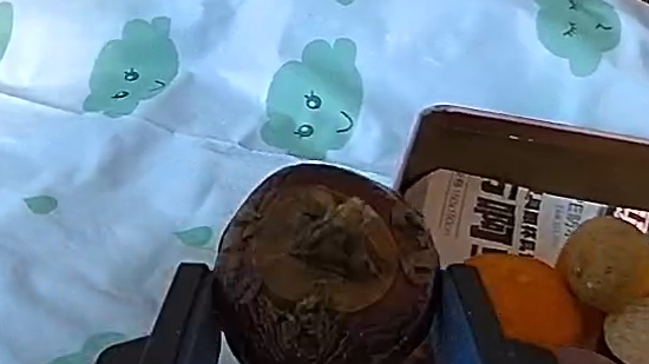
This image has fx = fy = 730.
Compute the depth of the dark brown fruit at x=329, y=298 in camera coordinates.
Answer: roughly 11.0 centimetres
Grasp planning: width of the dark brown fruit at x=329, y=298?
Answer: roughly 3.8 centimetres
